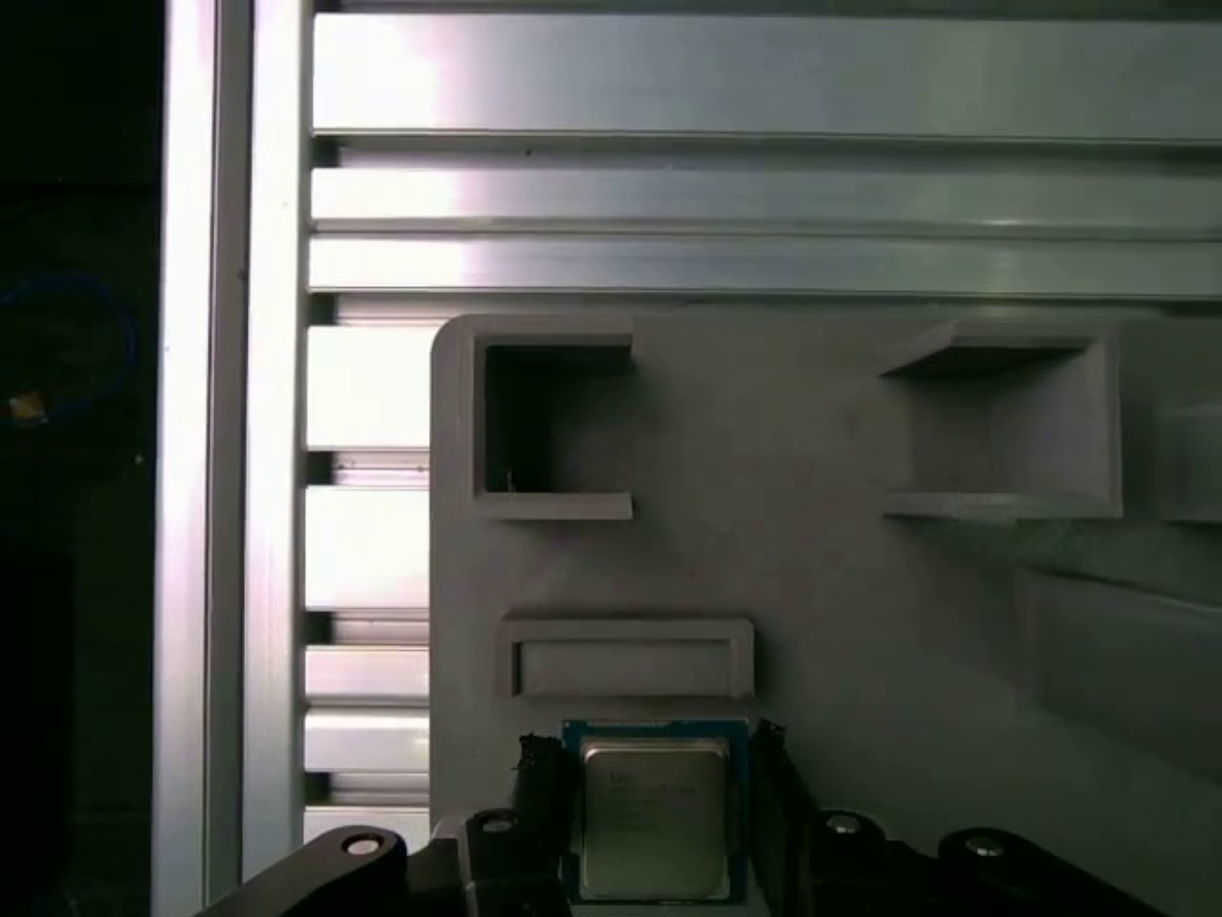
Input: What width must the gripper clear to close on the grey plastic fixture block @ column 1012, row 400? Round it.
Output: 5 cm
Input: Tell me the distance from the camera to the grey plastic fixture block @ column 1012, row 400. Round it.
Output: 17 cm
